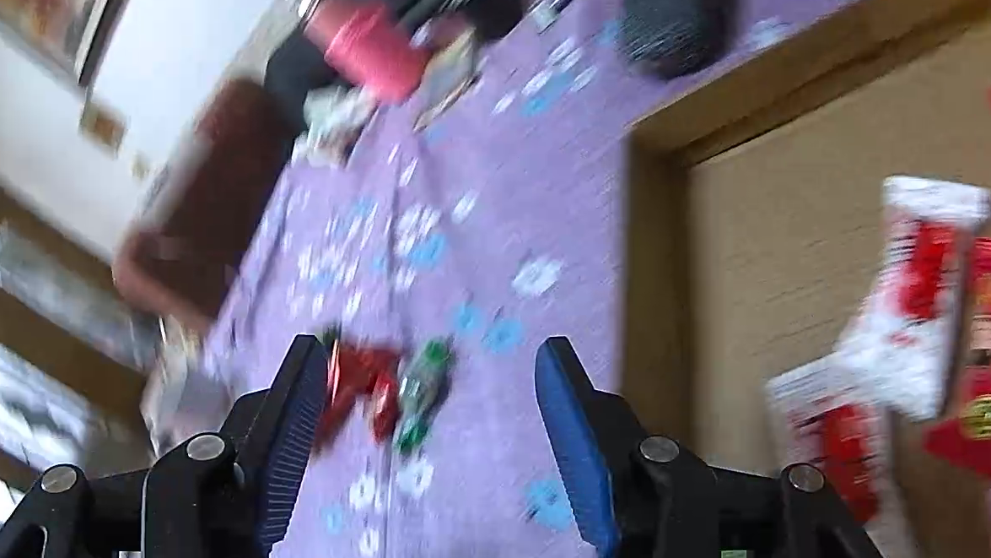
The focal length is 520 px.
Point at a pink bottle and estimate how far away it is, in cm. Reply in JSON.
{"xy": [358, 39], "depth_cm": 55.9}
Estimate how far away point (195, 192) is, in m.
1.588
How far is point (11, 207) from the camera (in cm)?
266.4
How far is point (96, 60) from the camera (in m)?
2.026
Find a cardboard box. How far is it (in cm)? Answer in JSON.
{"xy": [756, 176], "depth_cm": 19.0}
